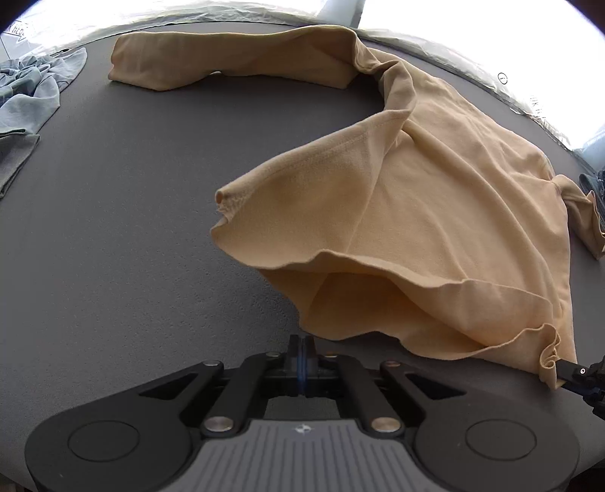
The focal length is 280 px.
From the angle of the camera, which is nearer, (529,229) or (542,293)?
(542,293)

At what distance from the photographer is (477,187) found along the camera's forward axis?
0.252 m

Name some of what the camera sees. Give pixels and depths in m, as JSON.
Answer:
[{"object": "grey table", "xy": [132, 226], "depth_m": 0.184}]

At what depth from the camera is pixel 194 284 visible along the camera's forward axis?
176mm

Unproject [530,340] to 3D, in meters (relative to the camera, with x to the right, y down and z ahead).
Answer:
(0.186, 0.053, 0.169)

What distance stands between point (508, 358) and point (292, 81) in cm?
36.8

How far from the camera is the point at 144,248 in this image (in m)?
0.179

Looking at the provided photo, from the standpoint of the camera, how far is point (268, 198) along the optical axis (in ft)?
0.413

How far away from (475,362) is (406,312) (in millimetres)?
95

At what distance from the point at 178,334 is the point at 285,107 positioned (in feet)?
0.796

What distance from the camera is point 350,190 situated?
0.150 meters

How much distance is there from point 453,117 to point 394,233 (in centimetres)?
25.7

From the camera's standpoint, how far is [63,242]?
16.8 cm

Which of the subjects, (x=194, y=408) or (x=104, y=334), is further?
(x=104, y=334)

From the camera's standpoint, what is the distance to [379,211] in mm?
216

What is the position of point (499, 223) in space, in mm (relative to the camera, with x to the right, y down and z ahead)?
(206, -55, 237)

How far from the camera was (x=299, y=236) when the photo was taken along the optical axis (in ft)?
0.467

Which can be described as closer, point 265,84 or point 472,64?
point 265,84
